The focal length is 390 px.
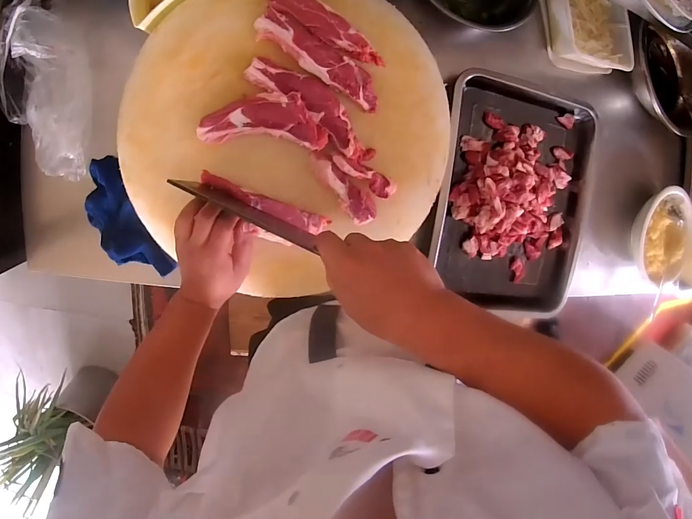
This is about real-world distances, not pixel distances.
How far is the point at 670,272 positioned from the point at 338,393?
81.7cm

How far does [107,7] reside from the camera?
47.3 cm

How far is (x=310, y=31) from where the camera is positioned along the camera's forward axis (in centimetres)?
44.4

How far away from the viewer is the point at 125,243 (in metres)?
0.53

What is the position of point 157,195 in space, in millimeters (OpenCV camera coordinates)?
(-261, -86, 488)

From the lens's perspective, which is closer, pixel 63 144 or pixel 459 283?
pixel 63 144

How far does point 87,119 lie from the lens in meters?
0.48

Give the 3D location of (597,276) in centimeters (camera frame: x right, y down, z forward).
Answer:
(54.6, 4.7, 71.5)

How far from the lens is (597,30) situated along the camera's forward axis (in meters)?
0.53

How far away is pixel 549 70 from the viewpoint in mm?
564

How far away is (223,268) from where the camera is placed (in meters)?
0.46

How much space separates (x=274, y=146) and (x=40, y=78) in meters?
0.44

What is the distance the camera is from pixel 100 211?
517 millimetres

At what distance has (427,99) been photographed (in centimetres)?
49.7

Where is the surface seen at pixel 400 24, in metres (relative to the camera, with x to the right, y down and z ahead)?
(0.079, -0.321, 0.459)

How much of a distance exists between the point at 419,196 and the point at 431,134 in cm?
8.9

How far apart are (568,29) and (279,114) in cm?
49.3

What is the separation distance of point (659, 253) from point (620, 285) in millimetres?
119

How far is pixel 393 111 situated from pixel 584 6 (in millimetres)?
474
